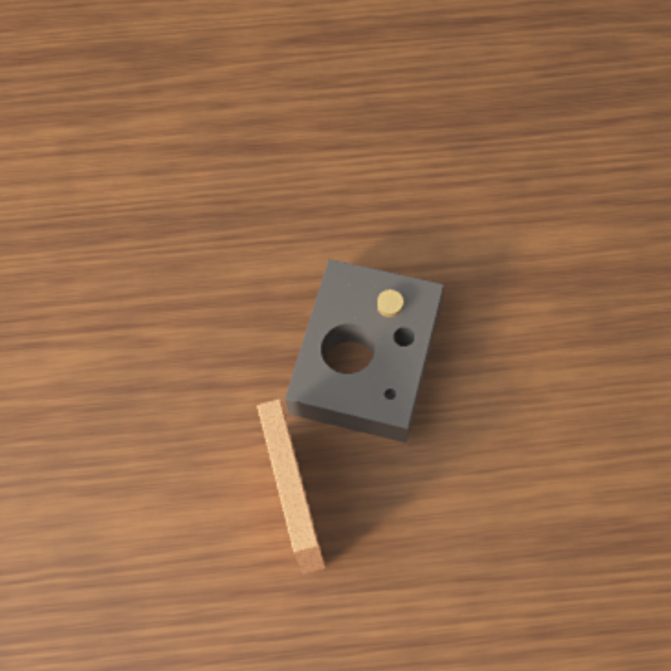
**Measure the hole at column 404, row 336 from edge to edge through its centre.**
16 mm.

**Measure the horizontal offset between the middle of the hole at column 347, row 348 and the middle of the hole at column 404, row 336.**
43 mm.

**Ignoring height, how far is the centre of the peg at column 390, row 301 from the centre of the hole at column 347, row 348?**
47 mm.

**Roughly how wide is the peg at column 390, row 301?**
19 mm.

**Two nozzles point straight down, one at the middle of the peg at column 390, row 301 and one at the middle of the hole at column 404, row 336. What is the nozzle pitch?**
28 mm.

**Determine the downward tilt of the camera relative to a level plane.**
67 degrees.

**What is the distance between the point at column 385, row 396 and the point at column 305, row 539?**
138 mm.

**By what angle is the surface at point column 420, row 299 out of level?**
0 degrees.

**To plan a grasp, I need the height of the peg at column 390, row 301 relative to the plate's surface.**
7 mm.

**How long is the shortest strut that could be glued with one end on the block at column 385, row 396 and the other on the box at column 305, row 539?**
14 mm.

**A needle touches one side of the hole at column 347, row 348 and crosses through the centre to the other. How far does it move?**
41 mm.

